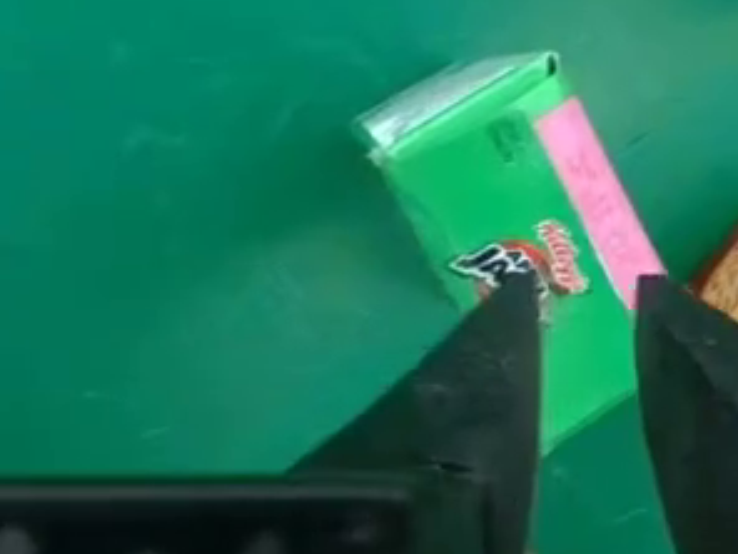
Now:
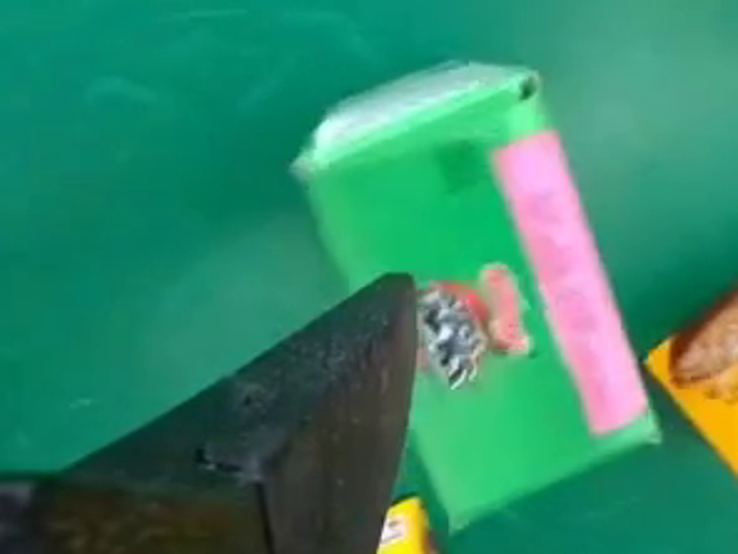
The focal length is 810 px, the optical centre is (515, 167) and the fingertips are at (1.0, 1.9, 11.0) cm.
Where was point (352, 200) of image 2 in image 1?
[424, 180]
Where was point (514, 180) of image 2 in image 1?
[554, 145]
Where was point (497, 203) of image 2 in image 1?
[543, 166]
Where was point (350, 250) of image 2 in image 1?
[428, 225]
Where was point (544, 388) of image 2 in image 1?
[602, 317]
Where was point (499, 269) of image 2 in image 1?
[552, 223]
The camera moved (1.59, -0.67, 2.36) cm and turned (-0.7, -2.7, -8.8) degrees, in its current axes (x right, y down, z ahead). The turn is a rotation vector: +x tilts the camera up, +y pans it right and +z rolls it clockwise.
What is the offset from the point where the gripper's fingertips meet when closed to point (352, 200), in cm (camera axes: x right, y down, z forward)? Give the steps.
Same point in image 1: (424, 180)
Lens distortion: small
Without the rotation = (424, 180) rotated by (0.7, 2.7, 8.8) degrees = (462, 159)
Parallax in x = 462 - 352 = 110 px
Pixels from centre = 462 - 515 = -53 px
Depth = (focal length * move right - pixels from centre * move ahead) / parallax = (810 * 1.59 - (-53) * 2.36) / 110 = (1287.9 - (-125.08)) / 110 = 1412.98 / 110 = 12.8 cm
Right of the camera = (x - centre x) * depth / focal length = (352 - 515) * 12.8 / 810 = -2.6 cm
Down from the camera = (y - centre y) * depth / focal length = (200 - 167) * 12.8 / 810 = 0.5 cm
From the fingertips = (right, down, depth) - fingertips = (-2.6, 0.5, 12.8) - (1.0, 1.9, 11.0) = (-3.6, -1.4, 1.8) cm
Would the fingertips close on that exact spot? no
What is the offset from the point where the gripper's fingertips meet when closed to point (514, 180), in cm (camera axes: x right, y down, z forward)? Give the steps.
Same point in image 1: (554, 145)
Lens distortion: small
Without the rotation = (554, 145) rotated by (0.7, 2.7, 8.8) degrees = (596, 144)
Parallax in x = 596 - 514 = 82 px
Pixels from centre = 596 - 515 = 81 px
Depth = (focal length * move right - pixels from centre * move ahead) / parallax = (810 * 1.59 - 81 * 2.36) / 82 = (1287.9 - 191.16) / 82 = 1096.74 / 82 = 13.4 cm
Right of the camera = (x - centre x) * depth / focal length = (514 - 515) * 13.4 / 810 = 0.0 cm
Down from the camera = (y - centre y) * depth / focal length = (180 - 167) * 13.4 / 810 = 0.2 cm
From the fingertips = (right, down, depth) - fingertips = (0.0, 0.2, 13.4) - (1.0, 1.9, 11.0) = (-1.0, -1.7, 2.4) cm
Would the fingertips close on that exact spot? no
